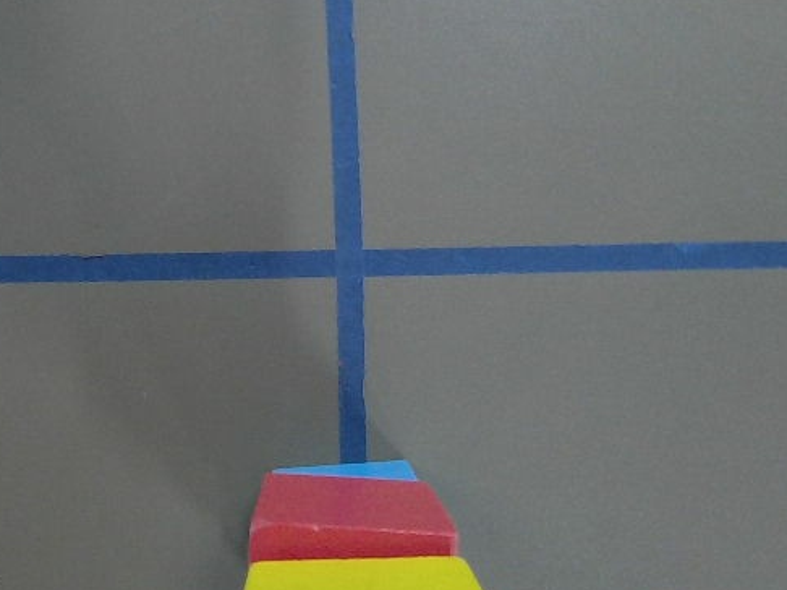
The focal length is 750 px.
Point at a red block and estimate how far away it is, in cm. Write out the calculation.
Position in the image: (310, 517)
Opposite edges: (253, 518), (446, 511)
Size in pixels = sqrt((446 - 253)**2 + (518 - 511)**2) = 193 px
Real size ~ 5.3 cm
Distance = focal length * real size / size in pixels = 750 * 5.3 / 193 = 20.6 cm
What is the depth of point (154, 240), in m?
0.275
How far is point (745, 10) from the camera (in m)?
0.277
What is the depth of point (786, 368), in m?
0.277
